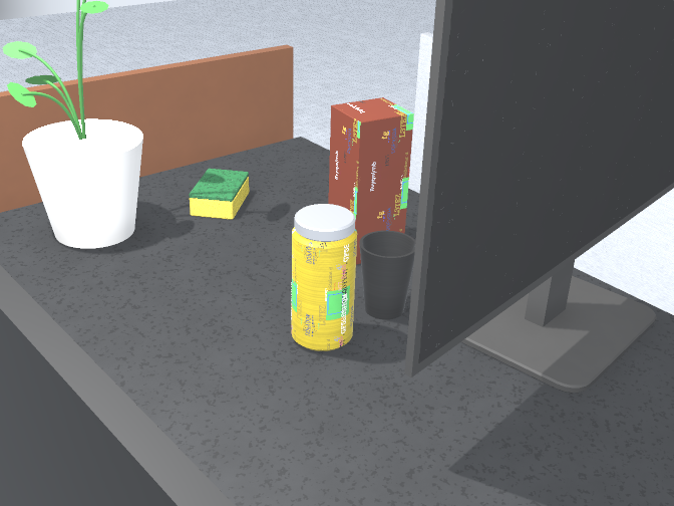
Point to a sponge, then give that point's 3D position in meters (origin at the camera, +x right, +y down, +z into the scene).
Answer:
(219, 194), at (-0.169, -0.084, 1.188)

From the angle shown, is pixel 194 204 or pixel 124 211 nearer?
pixel 124 211

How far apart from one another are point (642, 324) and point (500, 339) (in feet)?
0.59

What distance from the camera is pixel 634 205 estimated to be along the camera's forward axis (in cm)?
101.8

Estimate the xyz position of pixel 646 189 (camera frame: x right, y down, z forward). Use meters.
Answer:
(0.395, -0.081, 1.032)

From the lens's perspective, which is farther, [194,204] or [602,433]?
[194,204]

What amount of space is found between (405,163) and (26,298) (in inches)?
24.33

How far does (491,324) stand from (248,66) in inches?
27.43

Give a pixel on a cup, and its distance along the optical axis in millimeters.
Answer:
[386,272], 936 millimeters

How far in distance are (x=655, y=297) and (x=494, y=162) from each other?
79.4cm

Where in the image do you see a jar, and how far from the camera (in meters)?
(323, 276), 0.863 meters

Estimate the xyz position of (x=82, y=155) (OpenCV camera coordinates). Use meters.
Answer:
(-0.316, -0.122, 1.040)

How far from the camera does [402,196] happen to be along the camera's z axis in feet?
3.54

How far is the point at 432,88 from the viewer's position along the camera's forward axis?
604 millimetres

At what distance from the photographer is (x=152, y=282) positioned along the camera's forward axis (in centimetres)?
103.6

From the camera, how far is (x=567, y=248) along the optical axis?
898mm

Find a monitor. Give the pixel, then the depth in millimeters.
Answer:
(546,173), 790 millimeters

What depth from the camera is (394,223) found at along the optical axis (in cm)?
109.3

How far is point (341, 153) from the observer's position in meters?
1.05

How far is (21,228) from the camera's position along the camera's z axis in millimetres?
1153

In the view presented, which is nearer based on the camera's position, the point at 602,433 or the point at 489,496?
the point at 489,496
